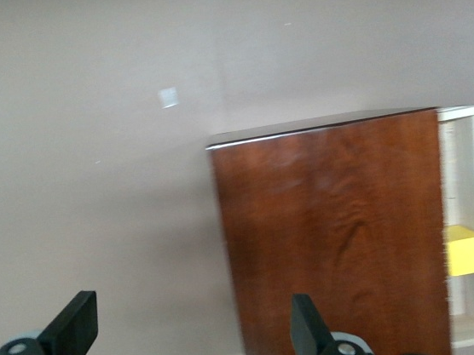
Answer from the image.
**Question:** The yellow block @ 465,246 is to the right of the end effector, true?
(1) No
(2) Yes
**Answer:** 2

**Question:** fingertips to the yellow block @ 465,246, forward component along the tool axis only?
(1) 12.9 cm
(2) 52.4 cm
(3) 26.0 cm
**Answer:** 3

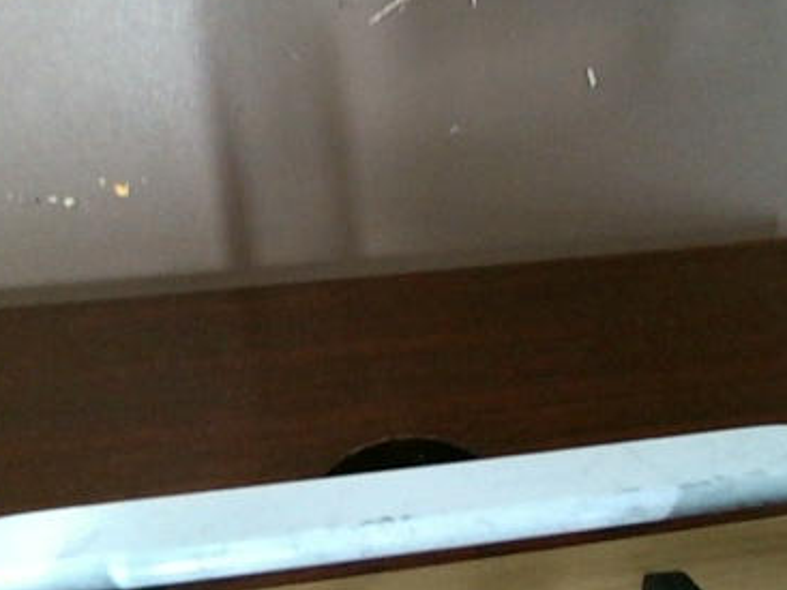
**Question:** The white handle @ 200,537 is to the right of the end effector, true?
(1) Yes
(2) No
**Answer:** 2

